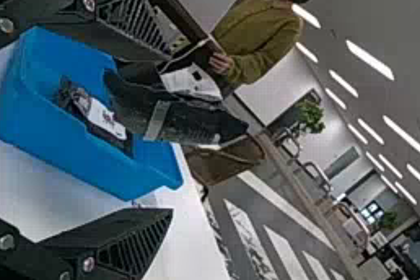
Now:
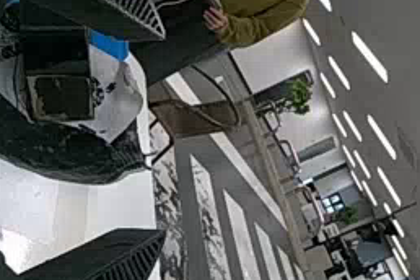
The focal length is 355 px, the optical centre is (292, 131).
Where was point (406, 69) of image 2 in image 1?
[407, 62]
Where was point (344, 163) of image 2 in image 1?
[372, 170]
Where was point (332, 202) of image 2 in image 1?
[371, 211]
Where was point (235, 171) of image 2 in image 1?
[270, 205]
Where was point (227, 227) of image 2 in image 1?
[277, 261]
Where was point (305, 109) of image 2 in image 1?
[320, 127]
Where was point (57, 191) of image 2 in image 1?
hidden
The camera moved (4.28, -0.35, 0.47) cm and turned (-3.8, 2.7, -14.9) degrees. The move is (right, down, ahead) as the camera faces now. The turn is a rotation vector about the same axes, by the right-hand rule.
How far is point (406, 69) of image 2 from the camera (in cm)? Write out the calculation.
Same point in image 1: (407, 62)
Lens distortion: small
With the camera's turn undone = (407, 62) rotated by (3.8, -2.7, 14.9) degrees = (407, 69)
Disparity in x = 407 - 406 = 1 px, too small to triangulate
Depth ~ 466.6 cm
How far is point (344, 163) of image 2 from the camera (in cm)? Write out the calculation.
Same point in image 1: (372, 170)
Lens distortion: small
With the camera's turn undone = (372, 170) rotated by (3.8, -2.7, 14.9) degrees = (345, 163)
Disparity in x = 345 - 344 = 1 px, too small to triangulate
Depth ~ 797.2 cm
